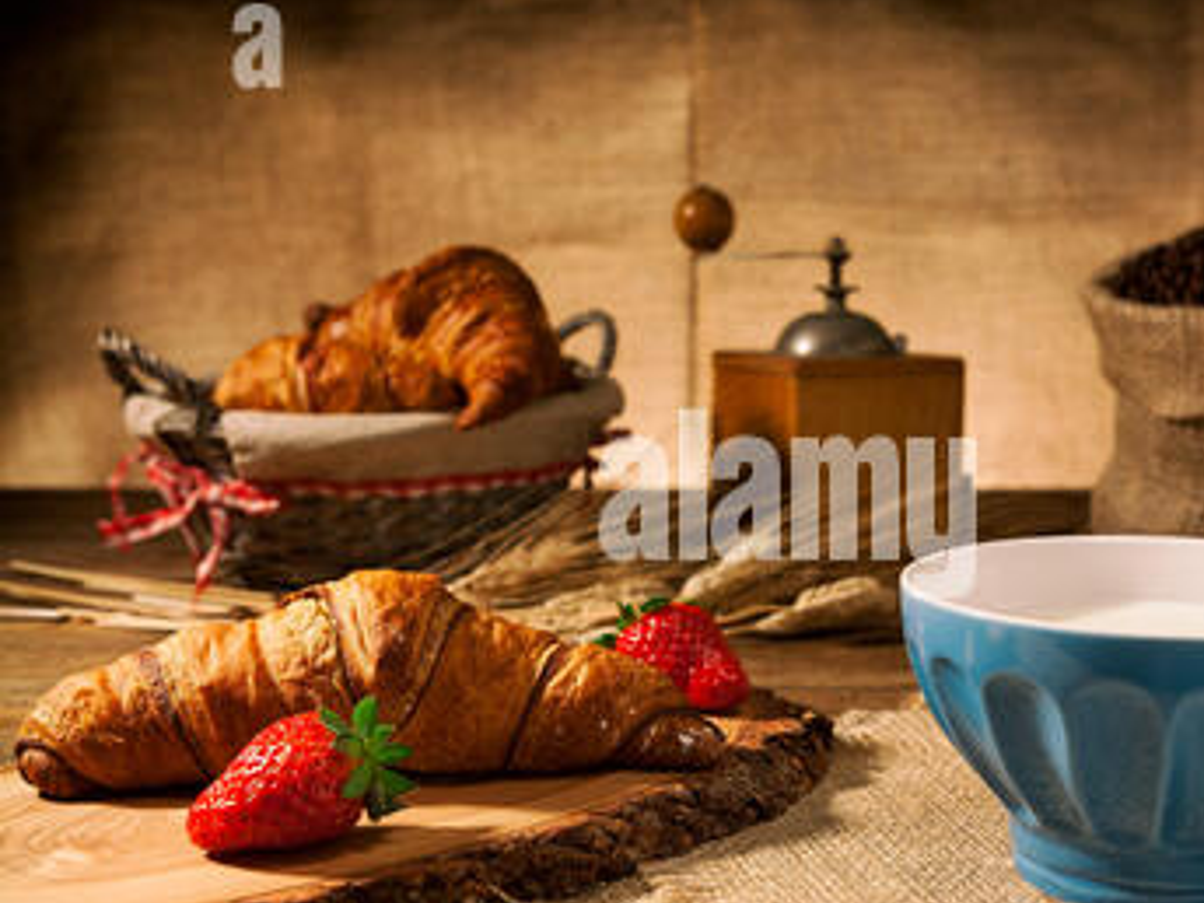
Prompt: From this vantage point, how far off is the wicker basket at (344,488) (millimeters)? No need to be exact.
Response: Around 822 mm.

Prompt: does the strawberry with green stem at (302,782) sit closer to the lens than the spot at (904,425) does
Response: yes

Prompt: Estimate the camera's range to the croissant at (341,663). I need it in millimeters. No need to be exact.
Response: It's roughly 564 mm from the lens.

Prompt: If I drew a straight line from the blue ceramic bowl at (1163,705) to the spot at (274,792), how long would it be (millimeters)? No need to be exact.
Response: Roughly 204 mm.

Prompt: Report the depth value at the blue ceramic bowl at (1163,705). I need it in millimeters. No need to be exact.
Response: I'd estimate 499 mm.

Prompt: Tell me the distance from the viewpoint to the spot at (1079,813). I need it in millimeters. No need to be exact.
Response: That's 517 mm.

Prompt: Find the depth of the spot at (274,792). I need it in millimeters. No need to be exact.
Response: About 519 mm.

